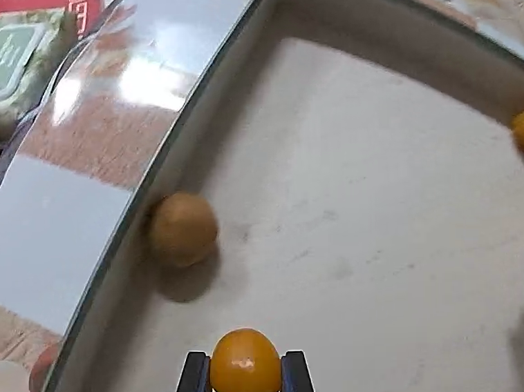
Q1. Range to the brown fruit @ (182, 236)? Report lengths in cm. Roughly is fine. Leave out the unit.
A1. 14

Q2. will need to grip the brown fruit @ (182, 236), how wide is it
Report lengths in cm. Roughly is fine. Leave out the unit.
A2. 2

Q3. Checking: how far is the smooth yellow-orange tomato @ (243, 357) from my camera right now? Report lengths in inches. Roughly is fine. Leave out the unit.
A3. 5

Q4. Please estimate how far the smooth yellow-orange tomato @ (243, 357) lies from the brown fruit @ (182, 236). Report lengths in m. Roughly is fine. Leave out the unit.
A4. 0.05

